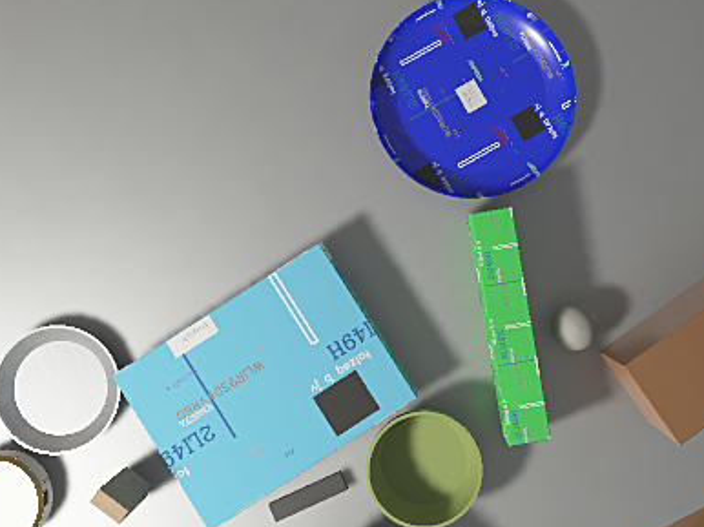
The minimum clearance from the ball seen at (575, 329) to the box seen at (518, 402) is 2 centimeters.
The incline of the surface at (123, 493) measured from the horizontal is 89°.
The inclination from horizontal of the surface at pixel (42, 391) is 0°.
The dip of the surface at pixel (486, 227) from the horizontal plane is 0°.
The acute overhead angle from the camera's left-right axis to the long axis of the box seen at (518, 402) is 81°.
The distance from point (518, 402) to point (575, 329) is 8 centimeters.
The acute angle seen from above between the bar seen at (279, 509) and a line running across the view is 24°.
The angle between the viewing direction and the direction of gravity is 3°.
